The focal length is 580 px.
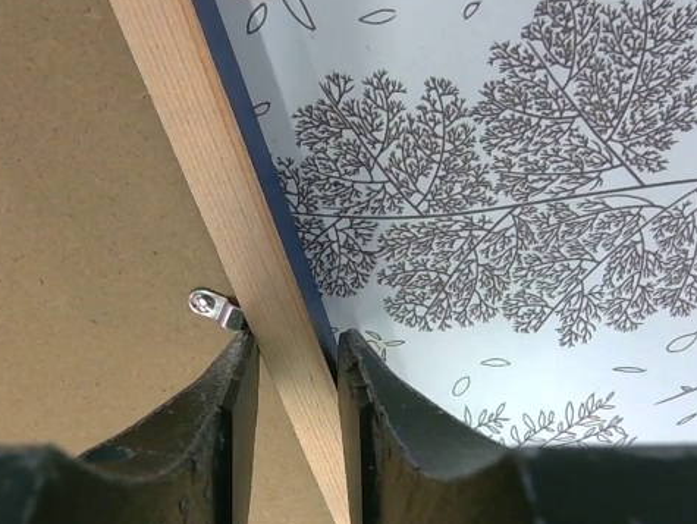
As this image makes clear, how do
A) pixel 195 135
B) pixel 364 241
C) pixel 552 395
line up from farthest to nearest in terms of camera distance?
pixel 552 395 > pixel 364 241 > pixel 195 135

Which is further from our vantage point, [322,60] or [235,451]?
[322,60]

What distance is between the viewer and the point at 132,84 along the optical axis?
0.123 metres

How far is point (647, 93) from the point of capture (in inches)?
5.19

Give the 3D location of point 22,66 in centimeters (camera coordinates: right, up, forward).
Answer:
(-7.1, 4.3, 12.1)

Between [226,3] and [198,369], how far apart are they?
0.094 meters

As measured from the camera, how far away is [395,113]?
0.438ft

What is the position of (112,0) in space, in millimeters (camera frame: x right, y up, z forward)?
(-45, 50, 107)

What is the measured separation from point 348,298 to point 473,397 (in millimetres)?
49

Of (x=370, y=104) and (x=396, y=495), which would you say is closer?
(x=396, y=495)

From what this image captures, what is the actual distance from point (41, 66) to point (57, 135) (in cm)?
1.5

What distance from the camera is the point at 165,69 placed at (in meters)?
0.113

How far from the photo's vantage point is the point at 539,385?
0.552 ft

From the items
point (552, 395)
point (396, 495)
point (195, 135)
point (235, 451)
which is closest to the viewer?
point (396, 495)

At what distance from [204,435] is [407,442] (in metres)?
0.029

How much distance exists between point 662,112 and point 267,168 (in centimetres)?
8.9

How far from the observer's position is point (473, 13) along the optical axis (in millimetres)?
124

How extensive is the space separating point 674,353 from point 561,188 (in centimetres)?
6.1

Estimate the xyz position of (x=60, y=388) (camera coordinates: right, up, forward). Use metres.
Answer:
(-0.084, -0.037, 0.160)

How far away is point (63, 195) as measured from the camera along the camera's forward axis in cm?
13.5

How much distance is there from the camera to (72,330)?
0.497ft

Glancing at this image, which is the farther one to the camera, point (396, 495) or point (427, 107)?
point (427, 107)

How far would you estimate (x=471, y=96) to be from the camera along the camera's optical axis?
5.20 inches
